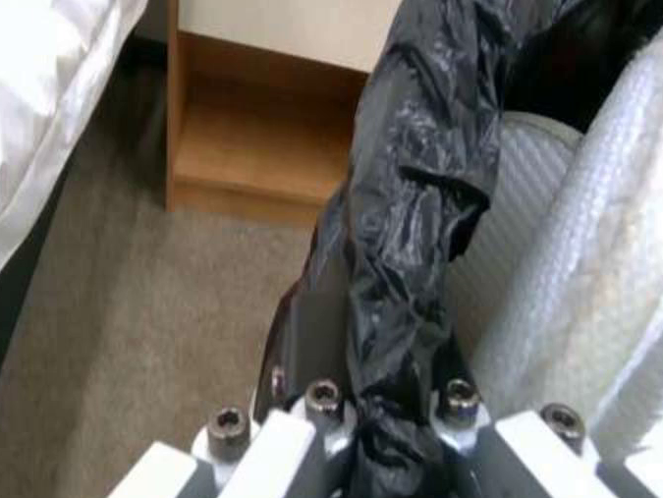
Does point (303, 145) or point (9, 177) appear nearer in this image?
point (9, 177)

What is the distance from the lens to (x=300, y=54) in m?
0.762

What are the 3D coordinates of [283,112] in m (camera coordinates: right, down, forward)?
(-0.104, -0.221, 1.044)

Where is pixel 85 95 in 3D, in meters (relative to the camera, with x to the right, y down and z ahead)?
(-0.219, -0.103, 0.425)

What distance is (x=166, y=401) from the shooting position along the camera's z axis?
69.2 centimetres

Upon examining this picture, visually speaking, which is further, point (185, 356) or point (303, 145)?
point (303, 145)

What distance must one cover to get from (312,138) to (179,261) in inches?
13.85

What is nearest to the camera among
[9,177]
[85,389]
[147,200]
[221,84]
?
[9,177]

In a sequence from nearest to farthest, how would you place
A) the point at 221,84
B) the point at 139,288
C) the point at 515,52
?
1. the point at 515,52
2. the point at 139,288
3. the point at 221,84

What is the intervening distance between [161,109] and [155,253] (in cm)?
31.9

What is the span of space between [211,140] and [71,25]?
1.833 ft

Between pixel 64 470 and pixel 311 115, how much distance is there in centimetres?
70.3

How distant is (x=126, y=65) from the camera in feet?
3.571

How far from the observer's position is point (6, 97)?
0.278m

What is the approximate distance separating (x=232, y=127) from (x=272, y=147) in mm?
88

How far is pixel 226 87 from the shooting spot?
1.040 metres

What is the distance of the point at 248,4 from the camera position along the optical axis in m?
0.717

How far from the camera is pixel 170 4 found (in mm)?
701

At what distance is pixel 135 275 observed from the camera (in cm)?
79.6

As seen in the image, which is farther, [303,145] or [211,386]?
[303,145]

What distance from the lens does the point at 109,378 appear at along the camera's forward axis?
0.684 meters

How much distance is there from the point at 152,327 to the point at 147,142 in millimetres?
353

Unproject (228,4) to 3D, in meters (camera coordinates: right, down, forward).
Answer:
(-0.152, -0.270, 0.713)
